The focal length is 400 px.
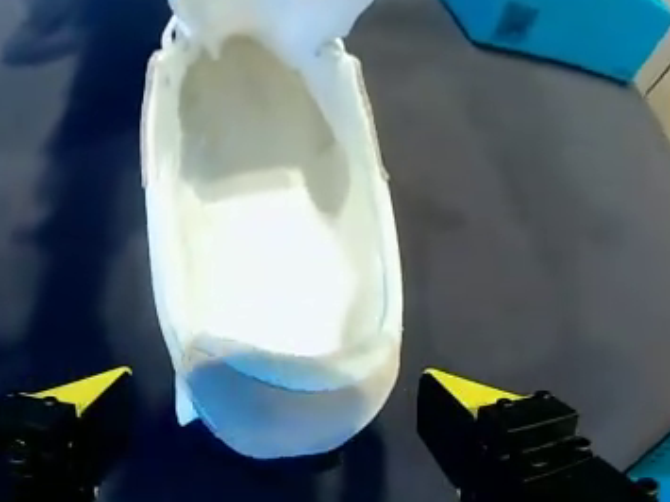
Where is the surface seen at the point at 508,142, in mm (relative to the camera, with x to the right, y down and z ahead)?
(144, -86, 295)

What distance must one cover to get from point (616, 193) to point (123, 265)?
40.7 centimetres

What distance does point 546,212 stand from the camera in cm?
27.3

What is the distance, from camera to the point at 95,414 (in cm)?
7.6

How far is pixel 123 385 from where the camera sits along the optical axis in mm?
95

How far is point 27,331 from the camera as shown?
0.166 metres

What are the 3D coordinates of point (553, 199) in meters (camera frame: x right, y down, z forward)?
(0.176, -0.038, 0.281)

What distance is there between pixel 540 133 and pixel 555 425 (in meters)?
0.310

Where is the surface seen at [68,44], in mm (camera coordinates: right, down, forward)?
(-225, -180, 252)

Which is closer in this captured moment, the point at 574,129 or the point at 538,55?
the point at 574,129

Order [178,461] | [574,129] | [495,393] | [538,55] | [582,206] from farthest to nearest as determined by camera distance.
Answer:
[538,55]
[574,129]
[582,206]
[178,461]
[495,393]

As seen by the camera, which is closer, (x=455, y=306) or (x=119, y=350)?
(x=119, y=350)

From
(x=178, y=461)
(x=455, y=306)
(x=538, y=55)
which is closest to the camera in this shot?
(x=178, y=461)

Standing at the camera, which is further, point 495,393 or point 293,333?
point 293,333

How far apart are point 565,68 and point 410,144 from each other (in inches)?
11.30

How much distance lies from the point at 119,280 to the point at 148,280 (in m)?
0.016

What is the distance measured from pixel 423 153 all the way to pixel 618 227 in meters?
0.200

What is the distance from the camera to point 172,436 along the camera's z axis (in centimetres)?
16.7

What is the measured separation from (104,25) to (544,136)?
1.332ft

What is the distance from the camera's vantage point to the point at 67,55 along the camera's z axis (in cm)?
24.7

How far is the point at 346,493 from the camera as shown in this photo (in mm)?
173

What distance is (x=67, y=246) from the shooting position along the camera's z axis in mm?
190

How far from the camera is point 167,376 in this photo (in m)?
0.177
